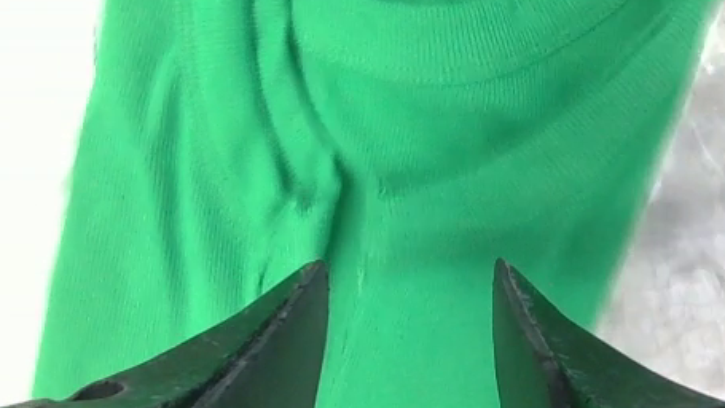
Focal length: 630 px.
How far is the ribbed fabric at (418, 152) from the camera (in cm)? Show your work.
Actual span ≈ 18.6 cm
Edge pixels: (103, 17), (626, 241)
Span in pixels = √((626 - 103)² + (241 - 17)²) = 569 px
Depth = focal length · actual span / span in pixels = 630 · 18.6 / 569 = 20.6 cm
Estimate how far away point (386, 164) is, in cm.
20.7
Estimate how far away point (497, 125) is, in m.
0.201
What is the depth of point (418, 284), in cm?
21.7
